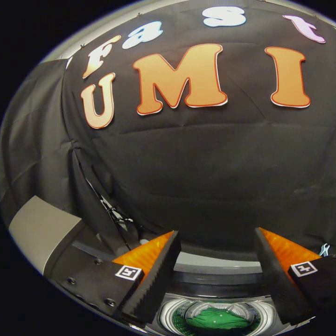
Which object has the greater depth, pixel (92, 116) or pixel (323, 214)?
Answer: Pixel (92, 116).
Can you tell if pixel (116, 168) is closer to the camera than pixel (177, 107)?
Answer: Nope.
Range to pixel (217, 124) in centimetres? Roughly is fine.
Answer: 52 cm.
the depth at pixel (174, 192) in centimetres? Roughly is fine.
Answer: 80 cm.
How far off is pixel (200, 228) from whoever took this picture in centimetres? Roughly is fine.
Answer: 87 cm.
